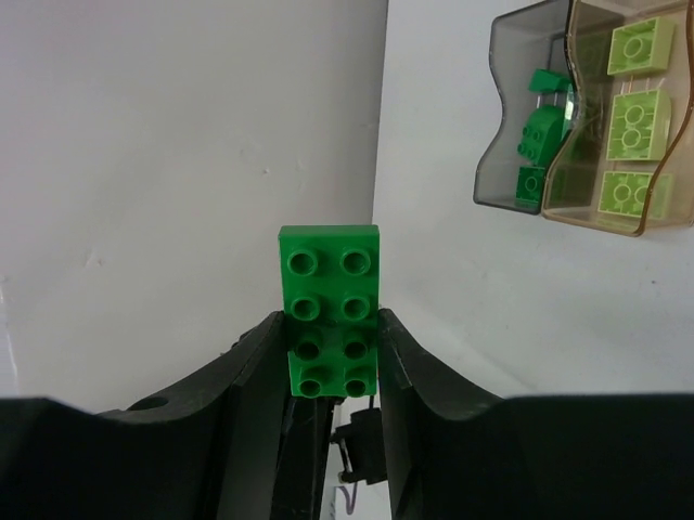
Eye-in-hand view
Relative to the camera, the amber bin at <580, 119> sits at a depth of 322 millimeters.
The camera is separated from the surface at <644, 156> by 298 millimeters.
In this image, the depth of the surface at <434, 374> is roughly 88 millimeters.
